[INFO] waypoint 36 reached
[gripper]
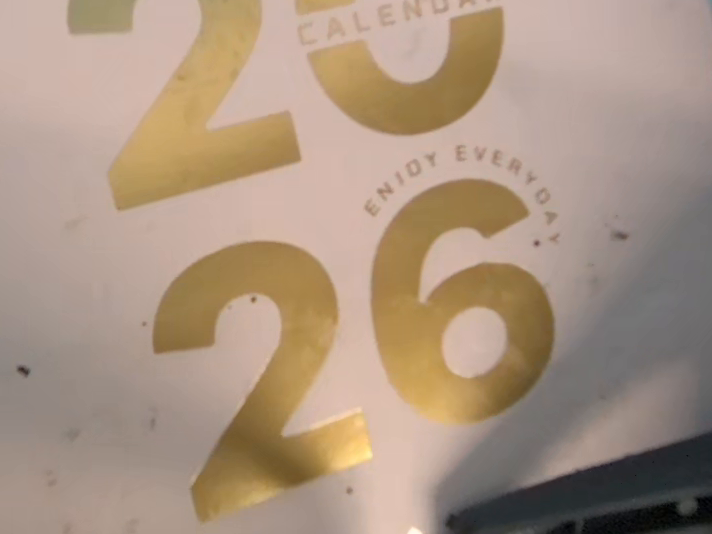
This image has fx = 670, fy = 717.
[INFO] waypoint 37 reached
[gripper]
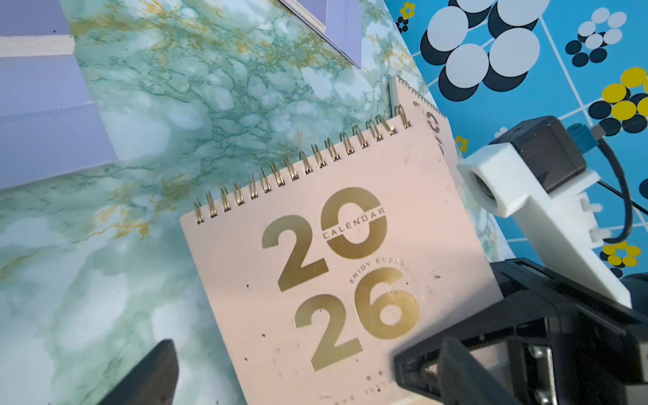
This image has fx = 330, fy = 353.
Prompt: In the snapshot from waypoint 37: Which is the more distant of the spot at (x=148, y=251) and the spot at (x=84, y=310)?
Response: the spot at (x=148, y=251)

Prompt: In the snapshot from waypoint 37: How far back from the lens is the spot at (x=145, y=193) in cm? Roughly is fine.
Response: 21 cm

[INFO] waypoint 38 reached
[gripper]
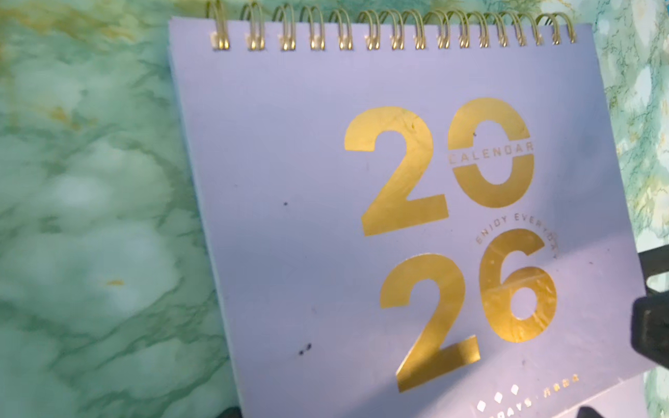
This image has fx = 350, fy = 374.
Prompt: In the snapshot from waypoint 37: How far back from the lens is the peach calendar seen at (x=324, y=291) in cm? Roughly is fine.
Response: 18 cm

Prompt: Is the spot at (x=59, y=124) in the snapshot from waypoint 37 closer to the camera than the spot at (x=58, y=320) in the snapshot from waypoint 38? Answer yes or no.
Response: no

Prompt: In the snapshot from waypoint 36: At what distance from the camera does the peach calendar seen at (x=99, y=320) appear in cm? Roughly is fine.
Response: 9 cm

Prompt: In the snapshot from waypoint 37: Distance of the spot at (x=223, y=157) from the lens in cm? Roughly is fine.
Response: 26 cm

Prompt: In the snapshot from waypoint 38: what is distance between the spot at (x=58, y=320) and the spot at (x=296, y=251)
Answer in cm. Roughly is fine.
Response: 5 cm

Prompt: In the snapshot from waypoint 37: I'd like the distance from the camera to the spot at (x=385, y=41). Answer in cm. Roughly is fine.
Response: 56 cm

